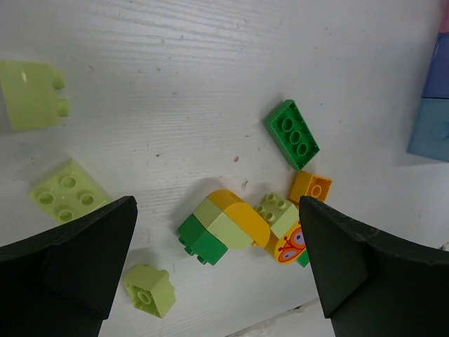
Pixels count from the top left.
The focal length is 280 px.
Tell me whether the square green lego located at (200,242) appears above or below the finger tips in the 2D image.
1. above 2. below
2

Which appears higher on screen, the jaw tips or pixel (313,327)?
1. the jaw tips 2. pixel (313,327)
1

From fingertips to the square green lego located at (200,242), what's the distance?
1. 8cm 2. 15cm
1

